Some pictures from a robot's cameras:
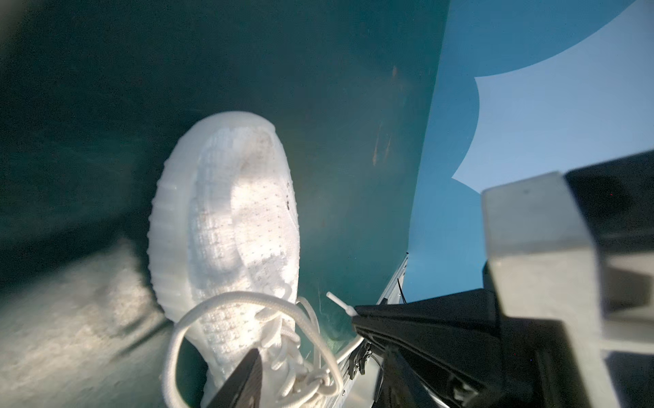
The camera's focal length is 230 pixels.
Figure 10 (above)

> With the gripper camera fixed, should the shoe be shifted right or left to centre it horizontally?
right
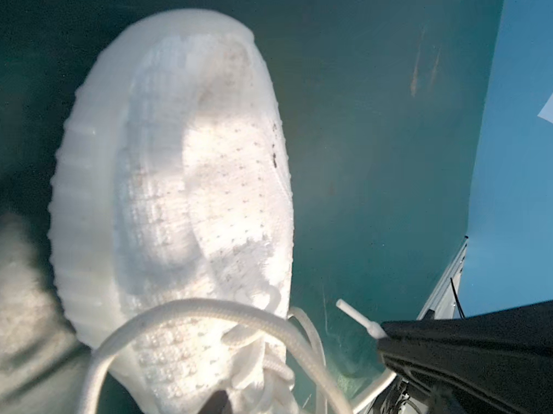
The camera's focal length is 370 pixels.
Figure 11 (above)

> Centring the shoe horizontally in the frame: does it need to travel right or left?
right
